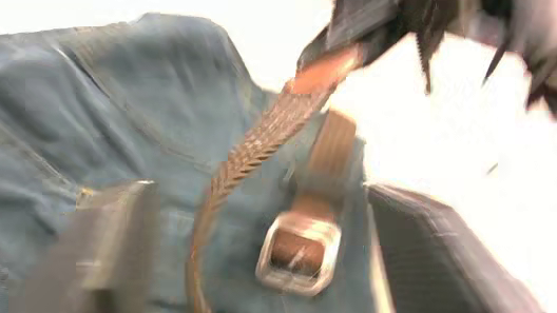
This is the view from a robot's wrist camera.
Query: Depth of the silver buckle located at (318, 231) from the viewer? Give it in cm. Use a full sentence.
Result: From the viewpoint of this photo, the silver buckle located at (318, 231) is 26.0 centimetres away.
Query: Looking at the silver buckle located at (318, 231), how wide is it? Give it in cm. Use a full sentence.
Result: The span of the silver buckle located at (318, 231) from edge to edge is 4.5 centimetres.
